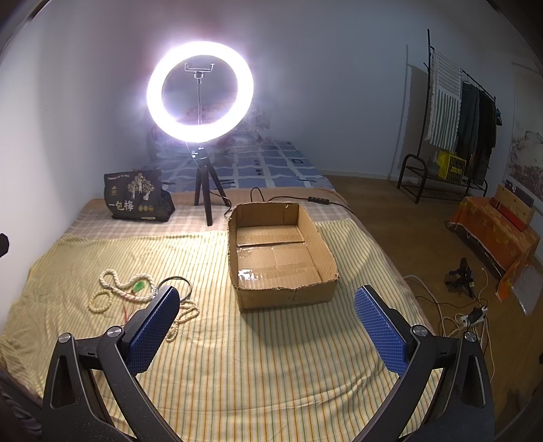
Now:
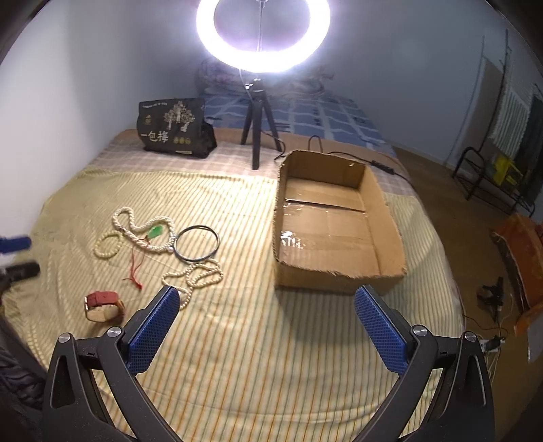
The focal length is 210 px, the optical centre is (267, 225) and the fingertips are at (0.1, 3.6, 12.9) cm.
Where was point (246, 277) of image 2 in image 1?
[217, 309]
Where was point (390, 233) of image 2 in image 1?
[324, 253]
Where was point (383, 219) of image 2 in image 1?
[318, 244]
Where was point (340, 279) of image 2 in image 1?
[285, 292]
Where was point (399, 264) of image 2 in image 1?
[334, 273]
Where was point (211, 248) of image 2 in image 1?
[186, 292]
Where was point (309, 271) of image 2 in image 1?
[260, 290]
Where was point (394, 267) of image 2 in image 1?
[331, 277]
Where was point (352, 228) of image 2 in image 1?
[295, 257]
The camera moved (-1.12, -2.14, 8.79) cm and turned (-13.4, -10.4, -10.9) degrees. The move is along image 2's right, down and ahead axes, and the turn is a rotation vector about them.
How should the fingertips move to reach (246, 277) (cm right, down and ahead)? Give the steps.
Match in image 1: (217, 309)
Lens distortion: too large to triangulate
Depth by eye ~ 26.9 cm
Right of the camera = (x - centre x) * depth / focal length = (246 - 267) * 26.9 / 210 = -2.7 cm
Down from the camera = (y - centre y) * depth / focal length = (277 - 225) * 26.9 / 210 = 6.7 cm
Offset = (right, down, depth) - fingertips = (-2.7, 6.7, 26.9) - (0.1, 3.6, 12.9) = (-2.8, 3.1, 14.0) cm
Between the fingers? no
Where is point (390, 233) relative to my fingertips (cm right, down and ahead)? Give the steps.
Match in image 1: (324, 253)
Lens distortion: too large to triangulate
Depth by eye ~ 27.0 cm
Right of the camera ~ 18.1 cm
Down from the camera ~ 1.1 cm
Offset = (right, down, depth) - fingertips = (18.1, 1.1, 27.0) - (0.1, 3.6, 12.9) = (18.0, -2.5, 14.1) cm
Between the fingers? no
